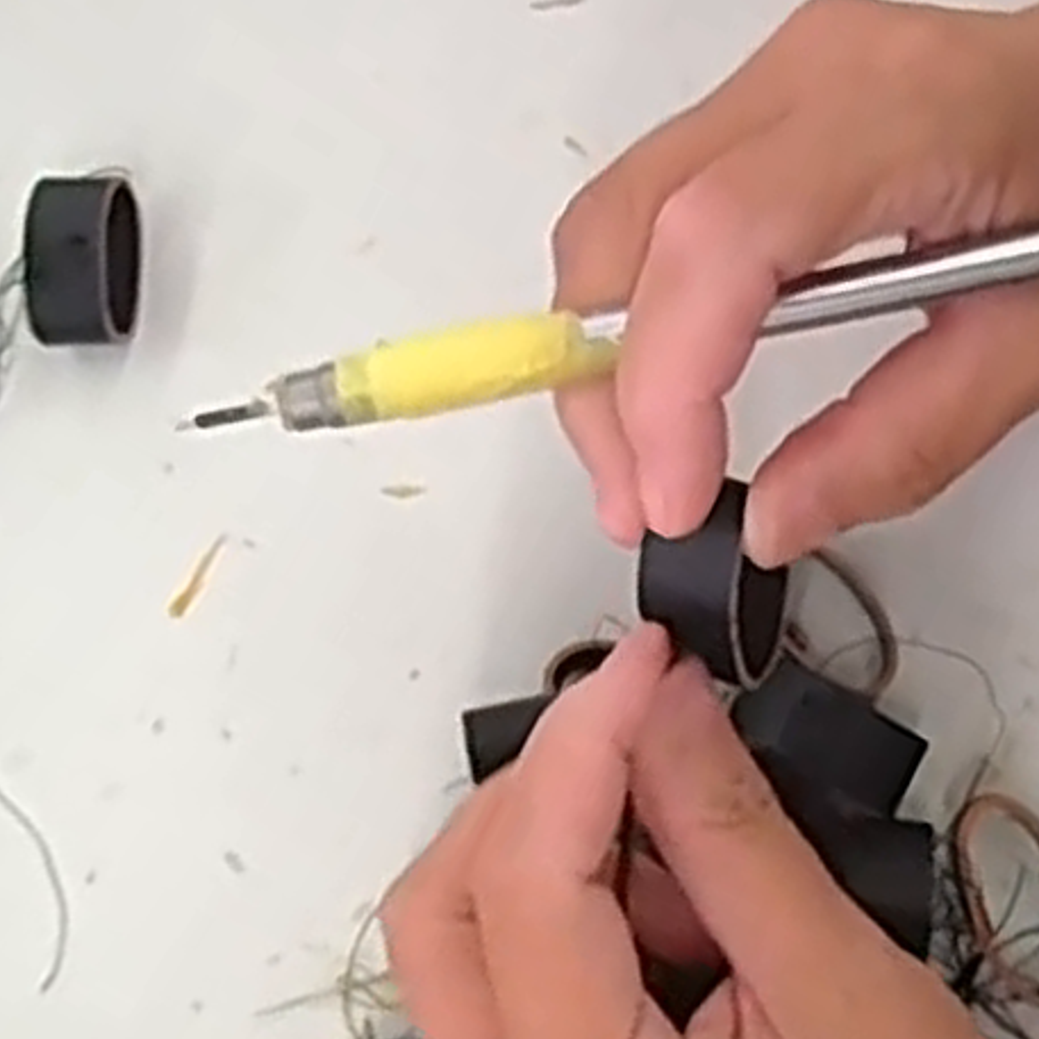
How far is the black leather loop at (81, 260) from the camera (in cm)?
35.9
